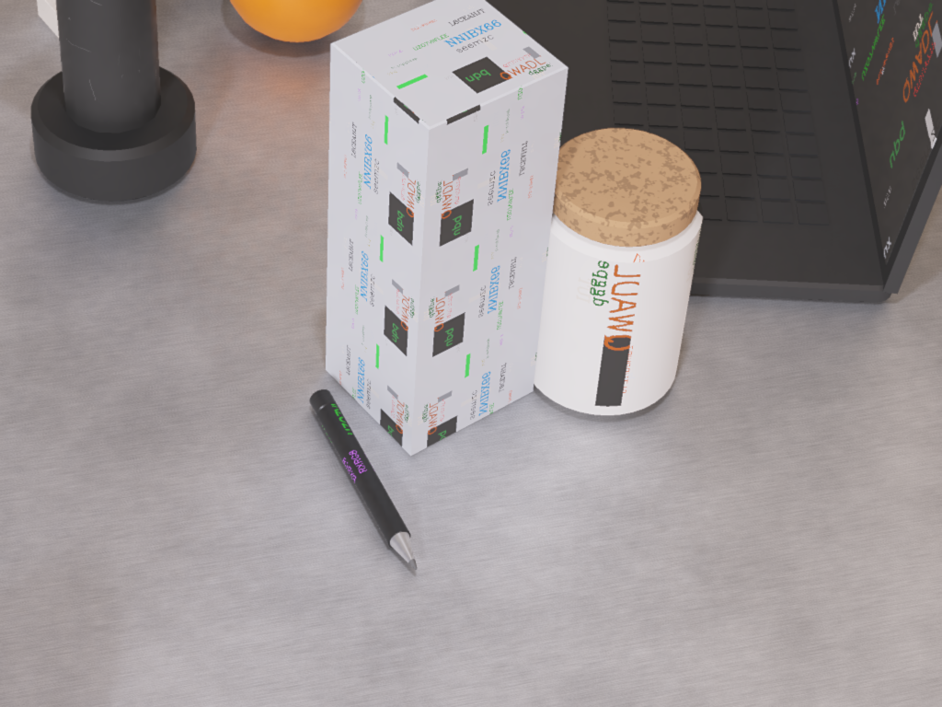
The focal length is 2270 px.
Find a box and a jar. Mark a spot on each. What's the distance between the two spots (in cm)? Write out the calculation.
Box: at (439, 214), depth ≈ 98.0 cm
Jar: at (617, 271), depth ≈ 103.4 cm
Offset across the image ≈ 8.4 cm
Depth offset = 103.4 − 98.0 = 5.4 cm
Distance = √(offset across the image² + depth offset²) = √(8.4² + 5.4²) = 10.0 cm
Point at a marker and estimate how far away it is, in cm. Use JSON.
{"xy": [362, 474], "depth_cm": 105.8}
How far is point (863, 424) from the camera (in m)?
1.114
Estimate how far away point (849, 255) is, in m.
1.184
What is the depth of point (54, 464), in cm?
106.6
